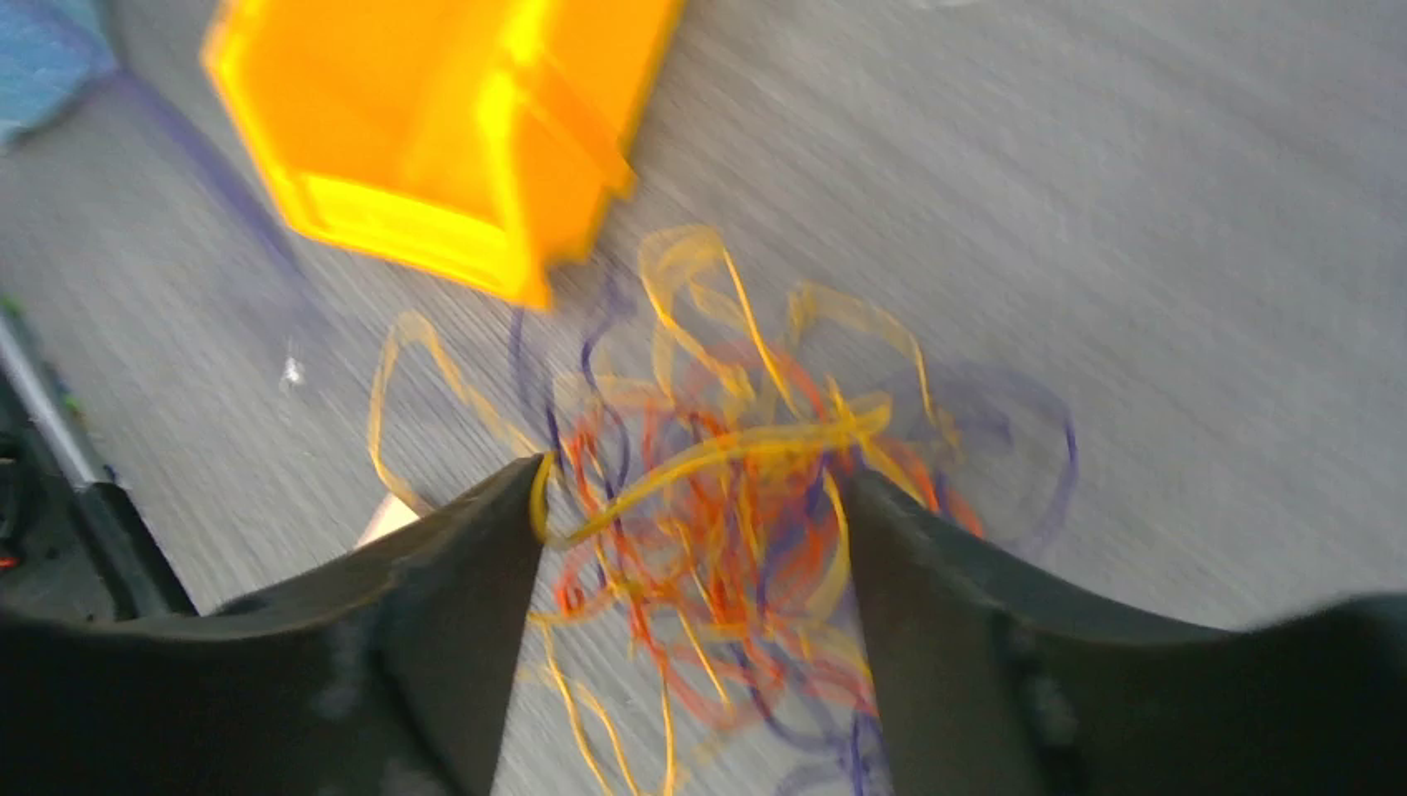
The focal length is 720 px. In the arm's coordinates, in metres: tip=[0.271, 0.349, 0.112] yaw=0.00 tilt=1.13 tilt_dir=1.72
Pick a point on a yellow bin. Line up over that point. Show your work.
Yellow bin: pixel (437, 115)
Spot straight below the gripper: (780, 511)
Gap right in the image: about -0.140 m
Gap up in the image: about 0.166 m
Image right, in the arm's axes = (cos(yaw), sin(yaw)) = (cos(0.00), sin(0.00)) = (1.000, 0.000)
Image up, in the arm's axes = (-sin(yaw), cos(yaw)) = (0.000, 1.000)
Move = gap right * image right + gap up * image up = -0.140 * (1.000, 0.000) + 0.166 * (0.000, 1.000) = (-0.140, 0.166) m
Goal = tip + move = (0.271, 0.349) + (-0.140, 0.166) = (0.131, 0.515) m
Length of the move = sqrt((-0.140)^2 + 0.166^2) = 0.217 m
Already lined up (within 0.02 m)? 0.217 >= 0.02, so no
